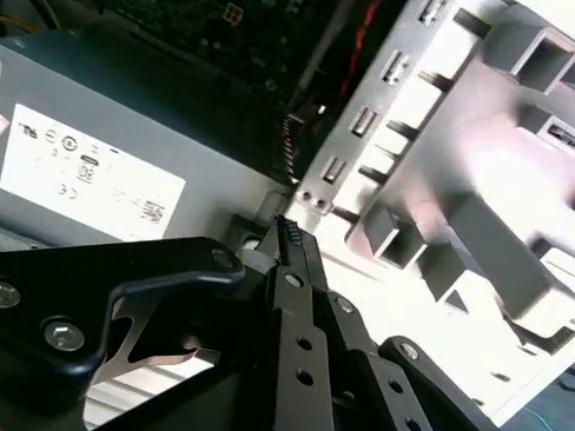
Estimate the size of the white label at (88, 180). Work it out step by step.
True size: about 7.8 cm
Edges: (7, 145), (170, 216)
Apparent size = sqrt((170 - 7)^2 + (216 - 145)^2) = 178 px
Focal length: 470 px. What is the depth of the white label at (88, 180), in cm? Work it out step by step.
Distance from the camera = focal length * true size / apparent size = 470 * 7.8 / 178 = 20.6 cm
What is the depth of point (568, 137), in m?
0.315
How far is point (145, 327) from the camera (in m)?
0.109
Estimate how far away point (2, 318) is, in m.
0.073
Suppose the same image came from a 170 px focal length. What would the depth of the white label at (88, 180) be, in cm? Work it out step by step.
Distance from the camera = focal length * true size / apparent size = 170 * 7.8 / 178 = 7.4 cm
